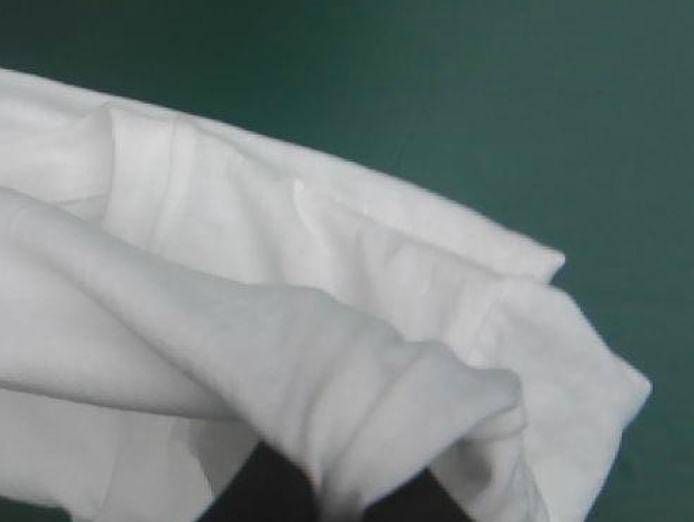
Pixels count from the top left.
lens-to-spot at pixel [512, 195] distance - 21.2 cm
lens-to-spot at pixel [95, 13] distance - 23.9 cm
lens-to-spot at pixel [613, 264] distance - 20.7 cm
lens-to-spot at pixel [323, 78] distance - 22.4 cm
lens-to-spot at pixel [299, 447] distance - 9.6 cm
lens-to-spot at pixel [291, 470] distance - 9.1 cm
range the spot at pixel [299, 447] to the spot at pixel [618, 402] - 11.9 cm
